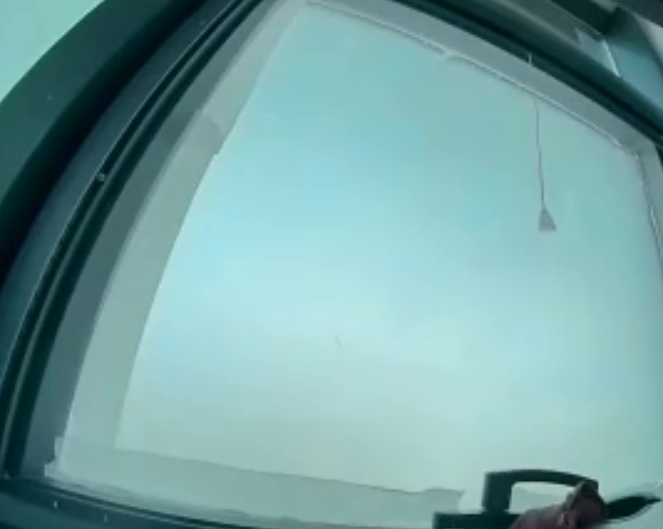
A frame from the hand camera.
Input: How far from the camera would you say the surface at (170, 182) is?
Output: About 412 millimetres.
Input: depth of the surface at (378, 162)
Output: About 476 millimetres.
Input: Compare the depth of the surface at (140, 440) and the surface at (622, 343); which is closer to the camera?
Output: Should be the surface at (140, 440).
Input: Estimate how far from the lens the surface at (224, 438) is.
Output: Roughly 302 millimetres.
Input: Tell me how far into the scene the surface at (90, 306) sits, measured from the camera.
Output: Close to 320 millimetres.
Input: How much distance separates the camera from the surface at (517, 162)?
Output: Close to 534 millimetres.
